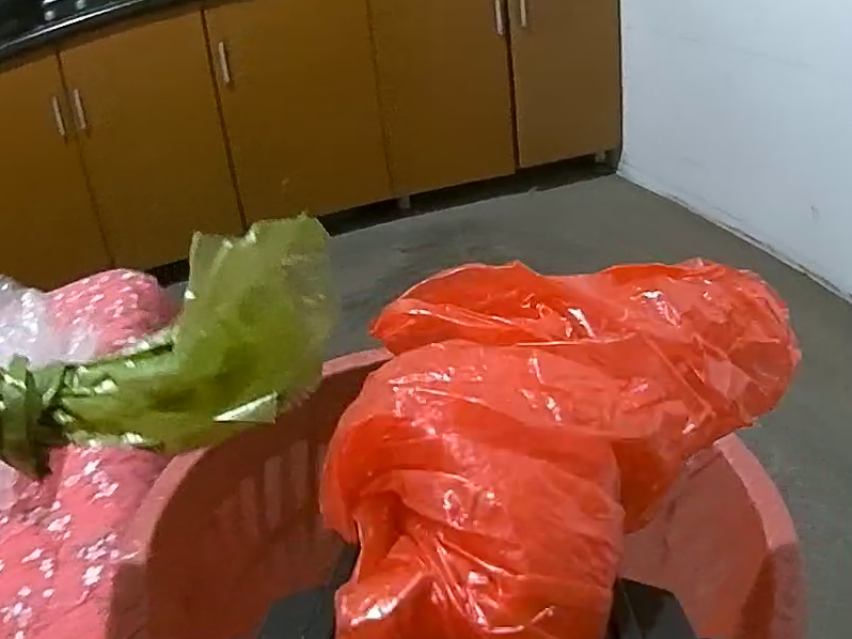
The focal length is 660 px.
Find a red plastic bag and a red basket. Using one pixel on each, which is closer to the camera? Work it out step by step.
Red plastic bag: pixel (533, 411), depth ~ 9.2 cm
Red basket: pixel (231, 532), depth ~ 30.2 cm
Comparison: 9.2 < 30.2
Closer: red plastic bag
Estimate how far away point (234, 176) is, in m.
1.57
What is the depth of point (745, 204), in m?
1.53
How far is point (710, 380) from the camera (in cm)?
11.2
